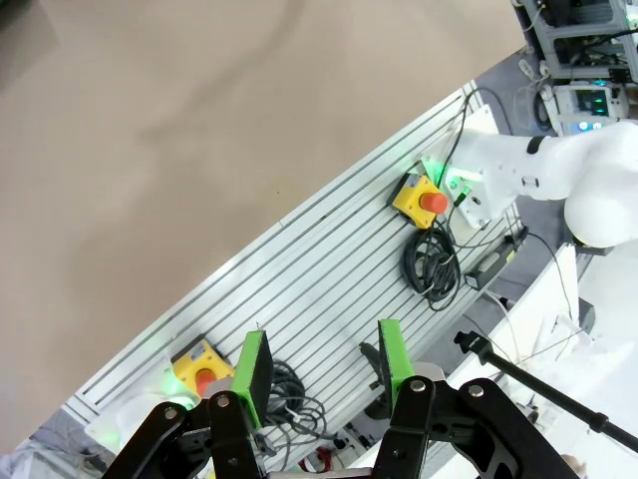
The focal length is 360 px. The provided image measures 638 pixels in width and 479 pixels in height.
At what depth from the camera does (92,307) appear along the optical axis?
364 millimetres

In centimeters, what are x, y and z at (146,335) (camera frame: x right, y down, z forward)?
(-28.5, 14.9, 53.4)

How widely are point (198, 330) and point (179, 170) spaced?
0.997ft

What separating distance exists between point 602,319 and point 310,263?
2.72 m

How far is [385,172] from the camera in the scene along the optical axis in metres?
0.65

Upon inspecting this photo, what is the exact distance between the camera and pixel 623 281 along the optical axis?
7.155ft

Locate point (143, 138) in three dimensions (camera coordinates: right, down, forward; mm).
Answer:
(-192, -116, 350)

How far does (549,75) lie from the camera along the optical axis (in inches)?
75.77

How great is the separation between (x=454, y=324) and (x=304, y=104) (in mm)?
673

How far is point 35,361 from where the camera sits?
1.111 feet

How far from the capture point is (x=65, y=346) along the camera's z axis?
0.36 metres

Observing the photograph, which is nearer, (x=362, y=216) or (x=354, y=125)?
(x=354, y=125)

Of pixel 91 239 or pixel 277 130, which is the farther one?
pixel 277 130

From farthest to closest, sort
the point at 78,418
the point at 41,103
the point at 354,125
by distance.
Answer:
1. the point at 78,418
2. the point at 354,125
3. the point at 41,103

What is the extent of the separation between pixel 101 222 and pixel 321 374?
1.691 ft

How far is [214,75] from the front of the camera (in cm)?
36.5

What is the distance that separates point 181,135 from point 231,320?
33.8cm

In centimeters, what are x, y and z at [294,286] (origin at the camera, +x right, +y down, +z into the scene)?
(-4.5, 7.4, 63.0)

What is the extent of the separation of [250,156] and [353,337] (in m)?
0.45

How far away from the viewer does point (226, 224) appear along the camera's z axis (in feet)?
1.37

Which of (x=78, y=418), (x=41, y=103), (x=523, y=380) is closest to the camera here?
(x=41, y=103)

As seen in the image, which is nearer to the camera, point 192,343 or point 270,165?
point 270,165

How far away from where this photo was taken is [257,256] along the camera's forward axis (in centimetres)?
58.9
